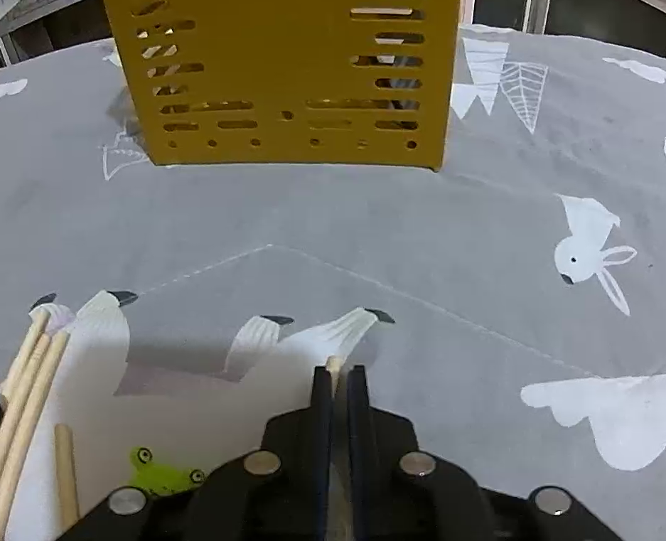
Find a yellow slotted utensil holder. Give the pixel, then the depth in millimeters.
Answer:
(284, 33), 159 millimeters

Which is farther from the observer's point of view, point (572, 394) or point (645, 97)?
point (645, 97)

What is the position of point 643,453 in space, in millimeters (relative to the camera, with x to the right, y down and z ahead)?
(103, 61, 109)

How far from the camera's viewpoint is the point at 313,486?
77mm

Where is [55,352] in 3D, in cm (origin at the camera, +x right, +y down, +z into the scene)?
(-10.9, 3.2, 14.4)

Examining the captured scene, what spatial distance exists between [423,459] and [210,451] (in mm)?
73

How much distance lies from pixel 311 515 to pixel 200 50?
7.00 inches

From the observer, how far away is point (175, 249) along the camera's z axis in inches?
6.95

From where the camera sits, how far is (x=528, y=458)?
11.5 cm

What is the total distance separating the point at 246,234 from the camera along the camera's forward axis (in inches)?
7.07

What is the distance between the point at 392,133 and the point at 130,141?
152 mm

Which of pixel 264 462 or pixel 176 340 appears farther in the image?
pixel 176 340

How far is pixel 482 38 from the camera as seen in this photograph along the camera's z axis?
0.290 meters

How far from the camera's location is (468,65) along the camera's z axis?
26.7 centimetres

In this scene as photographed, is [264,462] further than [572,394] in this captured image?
No

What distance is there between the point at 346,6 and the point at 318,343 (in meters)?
0.127

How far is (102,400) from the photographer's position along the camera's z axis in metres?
0.134

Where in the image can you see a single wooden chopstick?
[333,364]

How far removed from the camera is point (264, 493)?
7.4 cm
